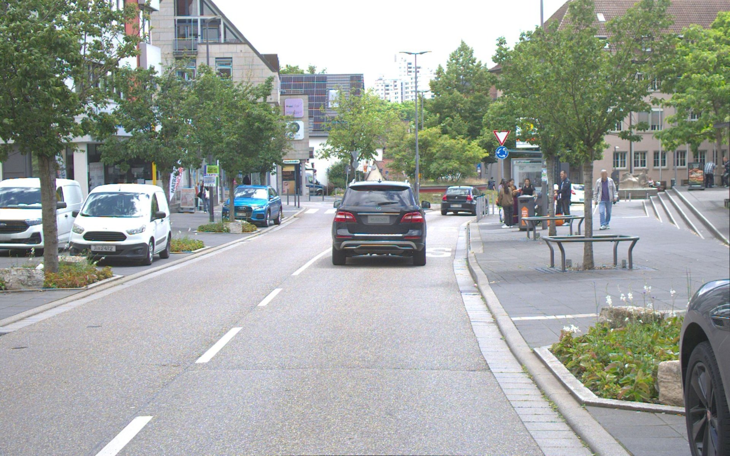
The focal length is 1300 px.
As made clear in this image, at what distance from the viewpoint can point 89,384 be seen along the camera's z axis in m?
10.8

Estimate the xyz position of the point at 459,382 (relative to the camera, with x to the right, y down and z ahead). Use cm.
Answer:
(81, 132, 1093)

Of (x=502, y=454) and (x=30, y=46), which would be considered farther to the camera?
(x=30, y=46)

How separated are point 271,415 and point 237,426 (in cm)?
50

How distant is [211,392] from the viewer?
33.4 ft

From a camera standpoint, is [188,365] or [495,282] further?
[495,282]

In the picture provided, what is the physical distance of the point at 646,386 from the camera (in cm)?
943

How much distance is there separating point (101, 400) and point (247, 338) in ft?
13.5

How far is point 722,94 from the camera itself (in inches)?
2176

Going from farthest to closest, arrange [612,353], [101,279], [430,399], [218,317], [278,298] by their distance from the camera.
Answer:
[101,279], [278,298], [218,317], [612,353], [430,399]

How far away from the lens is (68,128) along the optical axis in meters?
22.5

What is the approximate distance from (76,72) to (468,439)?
54.1 feet

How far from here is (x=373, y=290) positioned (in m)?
20.2

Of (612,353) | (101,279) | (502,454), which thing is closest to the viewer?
(502,454)

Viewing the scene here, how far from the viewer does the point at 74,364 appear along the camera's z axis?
12186 mm

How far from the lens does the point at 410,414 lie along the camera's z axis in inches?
368

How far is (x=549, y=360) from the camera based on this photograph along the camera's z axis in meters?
11.9

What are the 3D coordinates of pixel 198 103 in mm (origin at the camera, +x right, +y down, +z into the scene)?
(-4153, -2998, 32926)

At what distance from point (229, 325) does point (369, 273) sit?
9075 mm

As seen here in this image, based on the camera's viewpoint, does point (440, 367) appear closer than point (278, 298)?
Yes

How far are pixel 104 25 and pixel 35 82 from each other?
2.49m

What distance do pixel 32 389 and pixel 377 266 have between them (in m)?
15.5

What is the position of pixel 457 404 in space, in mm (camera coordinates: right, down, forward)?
(703, 1329, 9610)
